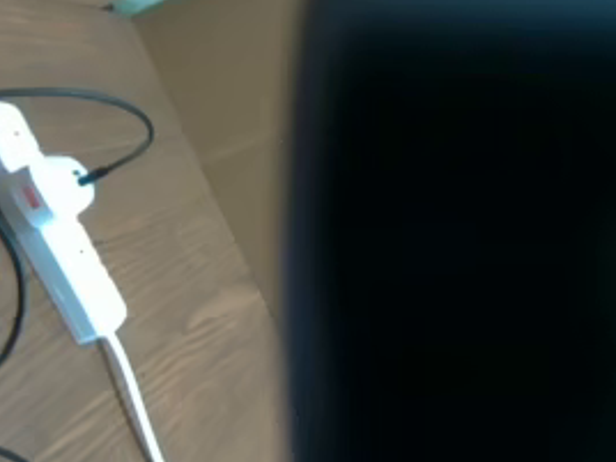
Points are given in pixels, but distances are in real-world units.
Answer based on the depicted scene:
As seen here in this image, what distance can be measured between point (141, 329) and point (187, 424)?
10.5 centimetres

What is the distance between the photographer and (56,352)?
624mm

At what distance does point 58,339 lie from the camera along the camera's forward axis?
2.075 ft

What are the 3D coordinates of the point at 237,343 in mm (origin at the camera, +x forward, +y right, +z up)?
(944, -85, -142)

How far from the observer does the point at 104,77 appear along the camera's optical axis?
91.7 centimetres

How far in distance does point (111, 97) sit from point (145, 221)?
155mm

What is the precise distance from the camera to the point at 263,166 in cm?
108.2

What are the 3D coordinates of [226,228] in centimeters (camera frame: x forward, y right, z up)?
(107.0, -11.0, 0.1)

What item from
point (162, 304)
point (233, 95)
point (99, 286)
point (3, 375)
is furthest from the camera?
point (233, 95)

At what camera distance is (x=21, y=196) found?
24.54 inches

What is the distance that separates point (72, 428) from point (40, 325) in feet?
0.282

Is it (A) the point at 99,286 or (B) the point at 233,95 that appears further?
(B) the point at 233,95

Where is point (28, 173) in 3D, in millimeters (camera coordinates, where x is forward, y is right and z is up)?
(615, -213, 43)

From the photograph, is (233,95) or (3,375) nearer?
(3,375)

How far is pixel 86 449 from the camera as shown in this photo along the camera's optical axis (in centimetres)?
60.6

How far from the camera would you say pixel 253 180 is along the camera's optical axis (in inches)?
42.83

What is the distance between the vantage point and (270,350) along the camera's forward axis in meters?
1.025

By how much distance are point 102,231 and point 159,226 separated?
0.124 m

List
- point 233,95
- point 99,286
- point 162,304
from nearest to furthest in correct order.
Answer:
point 99,286 → point 162,304 → point 233,95

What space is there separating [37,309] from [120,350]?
98 mm

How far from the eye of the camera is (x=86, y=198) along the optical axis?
0.650 metres

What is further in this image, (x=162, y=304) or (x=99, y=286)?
(x=162, y=304)

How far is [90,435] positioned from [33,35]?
414mm
